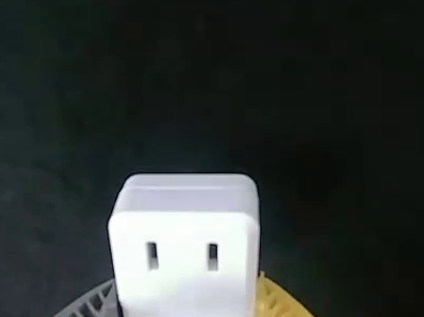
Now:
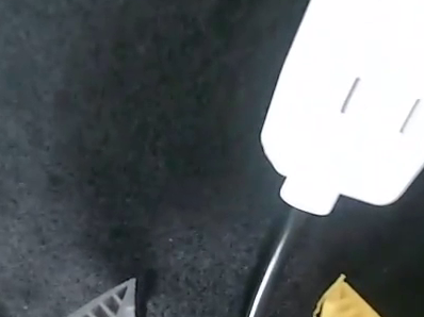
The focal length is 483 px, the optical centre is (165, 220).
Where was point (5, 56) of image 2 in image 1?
out of view
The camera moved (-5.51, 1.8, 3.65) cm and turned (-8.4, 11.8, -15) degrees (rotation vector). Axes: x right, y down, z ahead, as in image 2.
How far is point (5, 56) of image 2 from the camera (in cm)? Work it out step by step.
In image 1: out of view, so can't triangulate
Depth by eye: about 10.5 cm
